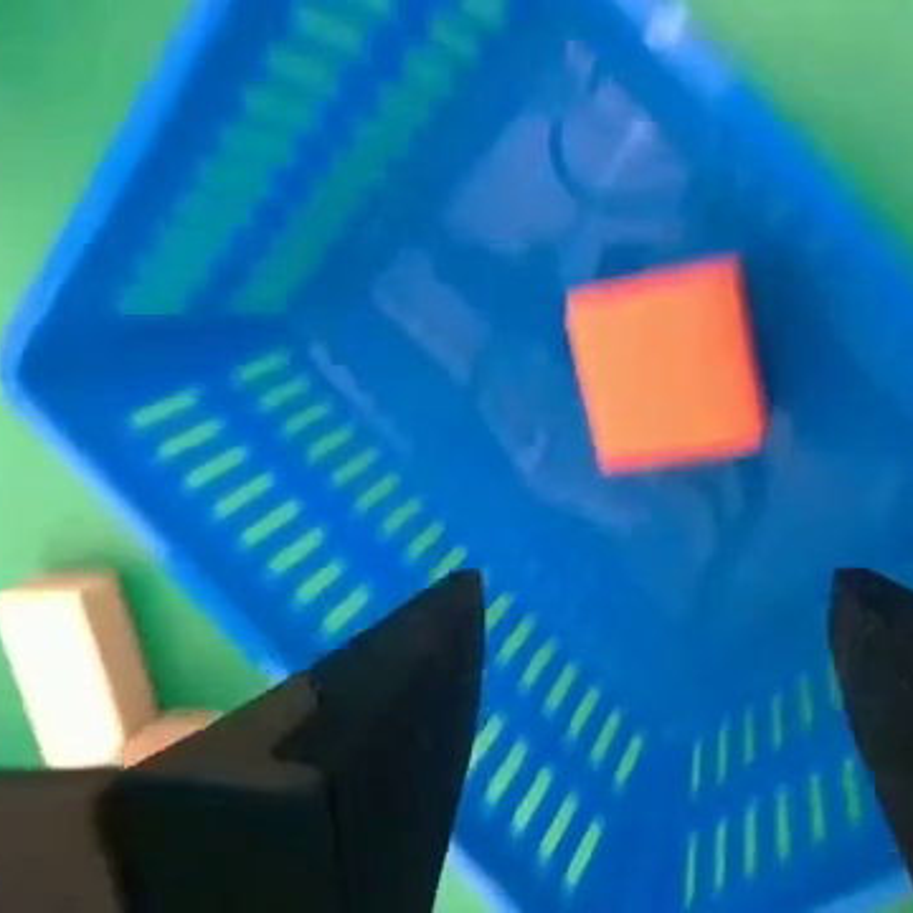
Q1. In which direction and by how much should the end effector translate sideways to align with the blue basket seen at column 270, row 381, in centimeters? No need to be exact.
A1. 8 cm left, approximately.

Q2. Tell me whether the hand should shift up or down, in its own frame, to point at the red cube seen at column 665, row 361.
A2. It's up.

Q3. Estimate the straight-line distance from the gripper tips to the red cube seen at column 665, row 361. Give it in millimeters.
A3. About 48 mm.

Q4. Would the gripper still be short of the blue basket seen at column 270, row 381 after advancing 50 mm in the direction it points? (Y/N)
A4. Y.

